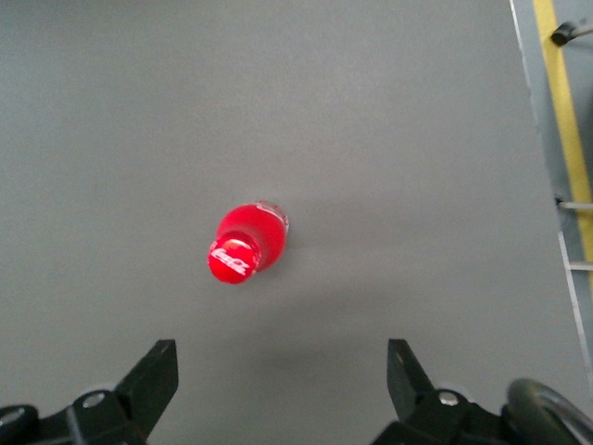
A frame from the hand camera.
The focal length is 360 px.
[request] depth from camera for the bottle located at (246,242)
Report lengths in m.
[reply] 0.191 m.
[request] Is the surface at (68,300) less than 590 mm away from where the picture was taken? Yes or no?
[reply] Yes.
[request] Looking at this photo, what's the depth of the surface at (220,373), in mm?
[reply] 386 mm.
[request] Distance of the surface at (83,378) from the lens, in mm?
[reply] 384 mm.
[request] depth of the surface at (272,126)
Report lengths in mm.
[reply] 361 mm.
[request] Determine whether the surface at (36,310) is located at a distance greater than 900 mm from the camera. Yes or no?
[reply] No.
